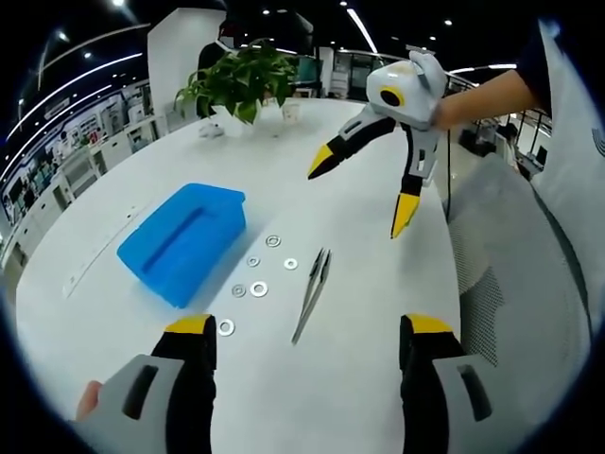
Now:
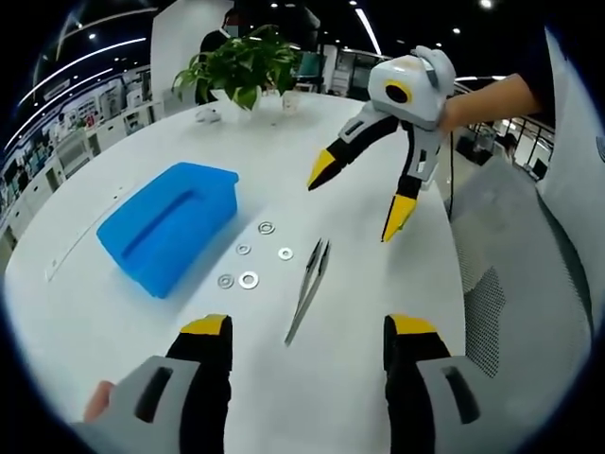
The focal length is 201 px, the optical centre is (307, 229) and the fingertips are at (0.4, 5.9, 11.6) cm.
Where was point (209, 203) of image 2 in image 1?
[219, 221]
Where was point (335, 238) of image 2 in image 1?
[336, 247]
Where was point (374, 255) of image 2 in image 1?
[375, 260]
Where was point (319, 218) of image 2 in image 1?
[321, 227]
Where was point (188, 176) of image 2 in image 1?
[198, 196]
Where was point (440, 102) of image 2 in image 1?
[432, 103]
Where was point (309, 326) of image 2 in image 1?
[315, 328]
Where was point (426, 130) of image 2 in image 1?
[421, 130]
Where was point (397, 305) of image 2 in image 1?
[409, 306]
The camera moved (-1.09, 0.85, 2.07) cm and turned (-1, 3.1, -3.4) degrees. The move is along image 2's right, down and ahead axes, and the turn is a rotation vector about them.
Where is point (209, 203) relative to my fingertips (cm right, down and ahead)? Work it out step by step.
In image 1: (219, 221)
Lens distortion: small
With the camera's turn undone = (219, 221) rotated by (1, -3.1, 3.4) degrees = (206, 212)
Parallax in y = 212 − 203 = 9 px, too small to triangulate
Estimated depth ≈ 19.2 cm
Right of the camera ≈ -10.3 cm
Down from the camera ≈ -2.7 cm
Offset = (right, down, depth) − fingertips = (-10.3, -2.7, 19.2) − (0.4, 5.9, 11.6) = (-10.7, -8.6, 7.6) cm
Between the fingers? no
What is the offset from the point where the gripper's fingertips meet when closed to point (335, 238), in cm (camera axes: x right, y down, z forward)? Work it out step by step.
In image 1: (336, 247)
Lens distortion: small
With the camera's turn undone = (336, 247) rotated by (1, -3.1, 3.4) degrees = (324, 245)
Parallax in x = 324 − 335 = -11 px
Pixels from centre = 324 − 307 = 17 px
Depth = (focal length × move right − pixels from centre × move ahead) / parallax = (201 × (-1.09) − 17 × 2.07) / (-11) = (-219.09 − 35.19) / (-11) = -254.28 / (-11) = 23.1 cm
Right of the camera = (x − centre x) × depth / focal length = (335 − 307) × 23.1 / 201 = 3.2 cm
Down from the camera = (y − centre y) × depth / focal length = (238 − 229) × 23.1 / 201 = 1.0 cm
Offset = (right, down, depth) − fingertips = (3.2, 1.0, 23.1) − (0.4, 5.9, 11.6) = (2.8, -4.9, 11.5) cm
Between the fingers? no
